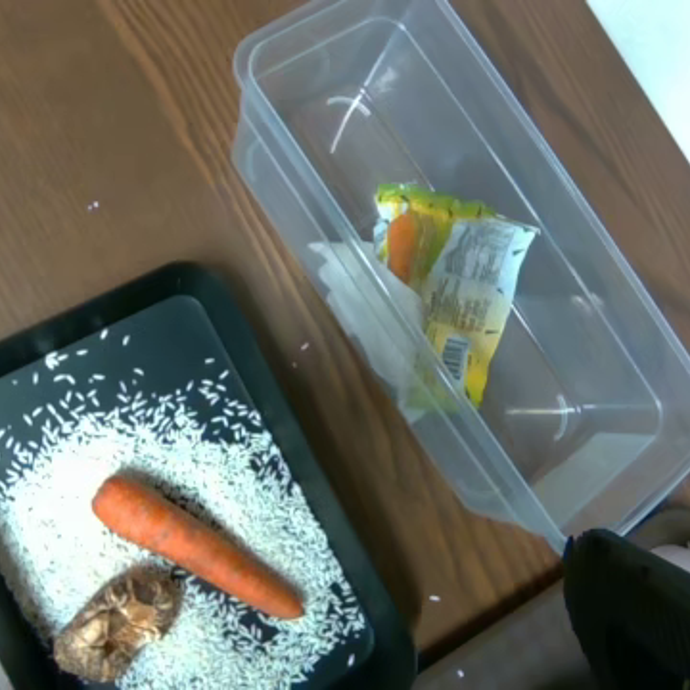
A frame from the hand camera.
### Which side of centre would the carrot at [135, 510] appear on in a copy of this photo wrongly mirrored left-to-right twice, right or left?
left

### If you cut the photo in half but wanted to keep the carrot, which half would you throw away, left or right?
right

